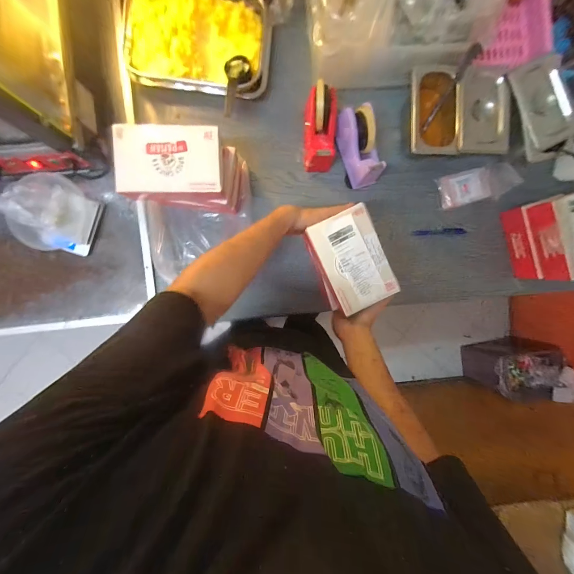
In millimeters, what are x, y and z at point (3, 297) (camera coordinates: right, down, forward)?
(-677, 24, 655)

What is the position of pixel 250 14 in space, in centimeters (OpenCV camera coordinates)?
(-7.9, -58.1, 58.4)

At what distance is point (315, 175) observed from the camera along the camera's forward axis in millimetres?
656

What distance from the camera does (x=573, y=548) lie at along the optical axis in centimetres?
68.9

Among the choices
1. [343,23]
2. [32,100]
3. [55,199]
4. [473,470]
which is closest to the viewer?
[32,100]

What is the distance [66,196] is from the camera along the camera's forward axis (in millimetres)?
598

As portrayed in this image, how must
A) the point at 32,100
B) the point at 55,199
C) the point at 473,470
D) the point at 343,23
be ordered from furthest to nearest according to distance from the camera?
the point at 473,470
the point at 55,199
the point at 343,23
the point at 32,100

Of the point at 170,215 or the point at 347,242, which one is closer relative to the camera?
the point at 347,242

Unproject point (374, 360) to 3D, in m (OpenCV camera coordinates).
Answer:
(0.152, 0.128, 0.475)

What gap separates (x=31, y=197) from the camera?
0.562 meters

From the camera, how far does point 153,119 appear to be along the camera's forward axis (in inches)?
25.41

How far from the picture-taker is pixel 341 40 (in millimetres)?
557

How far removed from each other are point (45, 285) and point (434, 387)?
174.2 centimetres

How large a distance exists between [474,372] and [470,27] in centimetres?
146.7

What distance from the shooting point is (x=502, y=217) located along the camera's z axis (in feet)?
2.273

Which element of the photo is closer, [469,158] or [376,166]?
[376,166]

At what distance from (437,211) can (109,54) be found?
0.818 m

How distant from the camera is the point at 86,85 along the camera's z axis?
0.550 meters

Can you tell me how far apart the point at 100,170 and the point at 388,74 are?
659mm

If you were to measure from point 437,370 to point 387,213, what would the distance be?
1217mm

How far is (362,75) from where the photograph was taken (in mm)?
613

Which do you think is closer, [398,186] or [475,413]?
[398,186]

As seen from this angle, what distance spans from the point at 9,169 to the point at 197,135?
0.428 meters
